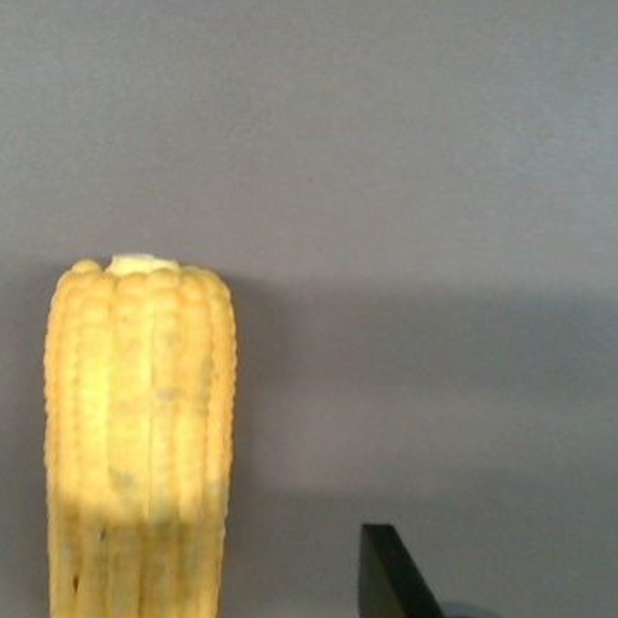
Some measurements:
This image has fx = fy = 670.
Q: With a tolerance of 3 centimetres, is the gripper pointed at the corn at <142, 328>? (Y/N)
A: N.
